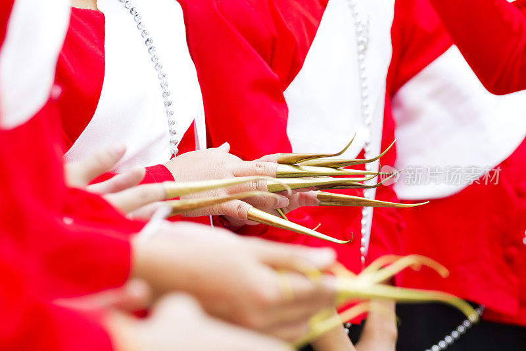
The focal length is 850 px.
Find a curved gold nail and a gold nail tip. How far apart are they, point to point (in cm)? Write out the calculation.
Curved gold nail: at (208, 186), depth ≈ 77.5 cm
Gold nail tip: at (396, 295), depth ≈ 66.0 cm
Difference across the image ≈ 17.4 cm
Depth difference = 77.5 - 66.0 = 11.5 cm
Distance = sqrt(difference across the image^2 + depth difference^2) = sqrt(17.4^2 + 11.5^2) = 20.9 cm
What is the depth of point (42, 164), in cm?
68.0
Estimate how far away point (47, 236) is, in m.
0.65
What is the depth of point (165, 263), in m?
0.64
